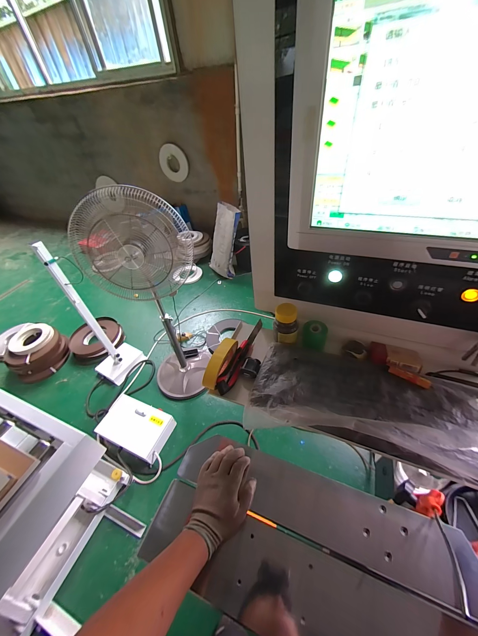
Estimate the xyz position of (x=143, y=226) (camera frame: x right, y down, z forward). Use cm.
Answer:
(-44.4, -42.9, 114.7)

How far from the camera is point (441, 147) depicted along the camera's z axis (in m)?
0.320

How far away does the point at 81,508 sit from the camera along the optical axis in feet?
3.840

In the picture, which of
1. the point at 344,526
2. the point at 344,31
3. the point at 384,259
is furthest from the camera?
the point at 344,526

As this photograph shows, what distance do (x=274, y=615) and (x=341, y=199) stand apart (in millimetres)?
1091

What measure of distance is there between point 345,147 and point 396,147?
0.066 meters

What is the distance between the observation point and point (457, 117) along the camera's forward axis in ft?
0.974

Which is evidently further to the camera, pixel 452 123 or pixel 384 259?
pixel 384 259

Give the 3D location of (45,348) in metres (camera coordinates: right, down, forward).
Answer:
(-1.410, 0.223, 1.787)

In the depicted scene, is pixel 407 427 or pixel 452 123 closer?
pixel 452 123

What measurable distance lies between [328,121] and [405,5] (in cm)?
11.4

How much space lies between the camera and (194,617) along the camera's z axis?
0.987 metres

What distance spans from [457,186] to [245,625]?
3.781 feet

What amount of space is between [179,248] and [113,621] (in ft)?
3.813

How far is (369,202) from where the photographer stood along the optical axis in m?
0.395

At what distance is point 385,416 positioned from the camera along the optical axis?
0.422m

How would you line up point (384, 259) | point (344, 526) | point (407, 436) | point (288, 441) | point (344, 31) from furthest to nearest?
point (288, 441), point (344, 526), point (384, 259), point (407, 436), point (344, 31)

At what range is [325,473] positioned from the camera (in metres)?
1.304

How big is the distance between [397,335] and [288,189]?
42.3 centimetres

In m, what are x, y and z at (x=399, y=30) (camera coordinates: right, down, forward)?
(0.177, -0.319, 0.271)

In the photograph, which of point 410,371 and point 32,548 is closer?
point 410,371

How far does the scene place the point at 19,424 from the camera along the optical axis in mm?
728

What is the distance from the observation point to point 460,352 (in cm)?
49.5
